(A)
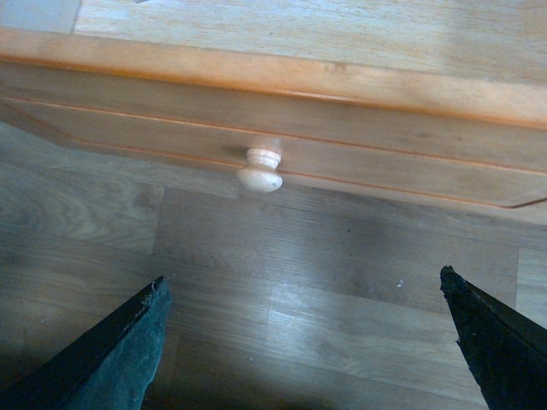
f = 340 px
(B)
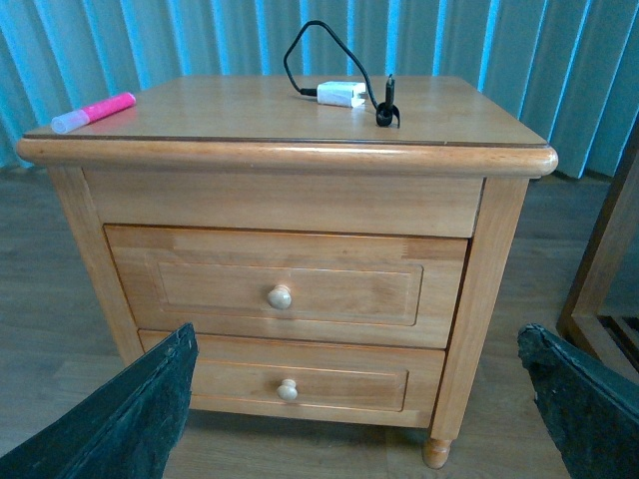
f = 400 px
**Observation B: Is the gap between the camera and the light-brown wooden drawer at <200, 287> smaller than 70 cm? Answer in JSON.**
{"result": true}

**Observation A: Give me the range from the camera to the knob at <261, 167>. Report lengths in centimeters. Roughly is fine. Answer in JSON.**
{"result_cm": 17}

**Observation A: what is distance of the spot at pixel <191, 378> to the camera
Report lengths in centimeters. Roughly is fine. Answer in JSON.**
{"result_cm": 51}

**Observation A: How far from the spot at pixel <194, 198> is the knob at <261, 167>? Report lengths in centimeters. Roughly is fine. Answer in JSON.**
{"result_cm": 39}

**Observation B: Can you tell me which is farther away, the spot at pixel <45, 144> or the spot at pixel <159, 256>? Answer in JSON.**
{"result": "spot at pixel <159, 256>"}

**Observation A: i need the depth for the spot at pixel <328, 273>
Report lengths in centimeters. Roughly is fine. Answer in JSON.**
{"result_cm": 50}

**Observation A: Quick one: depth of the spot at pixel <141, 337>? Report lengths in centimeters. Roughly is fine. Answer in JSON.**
{"result_cm": 8}

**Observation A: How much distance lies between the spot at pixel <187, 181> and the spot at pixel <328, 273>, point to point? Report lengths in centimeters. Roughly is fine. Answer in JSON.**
{"result_cm": 27}

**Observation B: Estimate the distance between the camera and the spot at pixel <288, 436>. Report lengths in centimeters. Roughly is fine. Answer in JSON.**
{"result_cm": 65}

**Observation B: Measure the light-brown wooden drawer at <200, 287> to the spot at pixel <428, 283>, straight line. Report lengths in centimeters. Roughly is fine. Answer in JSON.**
{"result_cm": 25}

